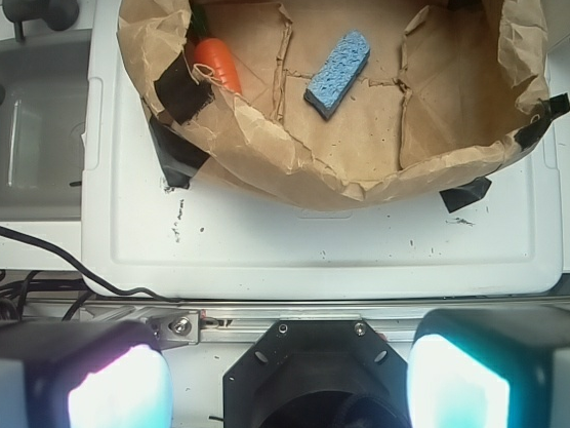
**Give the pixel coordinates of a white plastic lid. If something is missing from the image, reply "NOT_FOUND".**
(324, 249)

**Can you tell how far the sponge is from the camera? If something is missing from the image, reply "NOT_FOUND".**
The sponge sits about 271 mm away.

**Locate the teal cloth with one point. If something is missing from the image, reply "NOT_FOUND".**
NOT_FOUND

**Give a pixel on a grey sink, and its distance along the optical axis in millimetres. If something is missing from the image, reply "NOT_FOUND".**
(22, 126), 358 mm

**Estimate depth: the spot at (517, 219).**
That's 279 mm.

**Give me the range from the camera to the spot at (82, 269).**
I'd say 273 mm.

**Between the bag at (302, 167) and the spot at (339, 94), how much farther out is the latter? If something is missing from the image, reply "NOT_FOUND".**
Looks like 117 mm.

